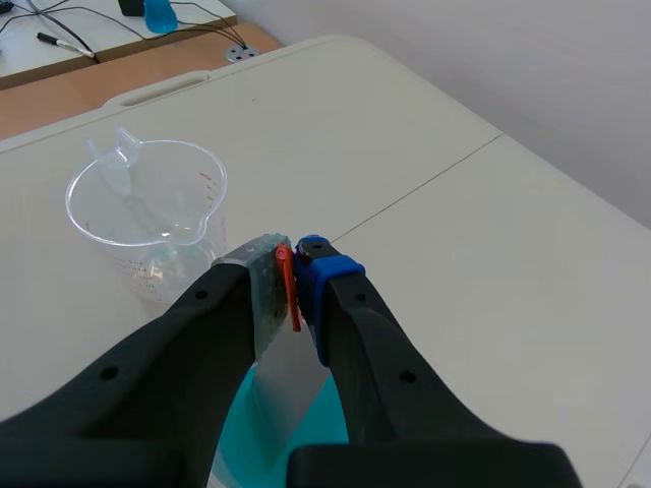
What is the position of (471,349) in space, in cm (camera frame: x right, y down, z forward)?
(10.4, 8.0, 29.4)

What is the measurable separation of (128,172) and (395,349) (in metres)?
0.261

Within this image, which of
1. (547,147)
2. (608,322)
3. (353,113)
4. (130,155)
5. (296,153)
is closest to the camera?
(130,155)

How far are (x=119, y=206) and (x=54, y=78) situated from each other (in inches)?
27.32

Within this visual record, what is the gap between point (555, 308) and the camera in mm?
321

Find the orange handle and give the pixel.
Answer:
[288, 291]

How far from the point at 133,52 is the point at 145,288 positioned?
2.600 feet

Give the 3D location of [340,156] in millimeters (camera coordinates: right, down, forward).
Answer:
(9, -87, 403)

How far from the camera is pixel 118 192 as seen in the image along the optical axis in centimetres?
27.2

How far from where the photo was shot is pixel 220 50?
88.2 cm

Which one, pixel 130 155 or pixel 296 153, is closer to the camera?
pixel 130 155

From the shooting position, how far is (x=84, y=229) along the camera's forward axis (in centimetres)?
23.7

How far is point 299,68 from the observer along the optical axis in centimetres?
48.4

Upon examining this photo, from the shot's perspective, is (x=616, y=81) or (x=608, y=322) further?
(x=616, y=81)

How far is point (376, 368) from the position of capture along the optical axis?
0.221 feet

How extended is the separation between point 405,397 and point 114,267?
301 millimetres

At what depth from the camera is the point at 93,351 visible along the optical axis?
264mm

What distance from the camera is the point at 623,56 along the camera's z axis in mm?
444
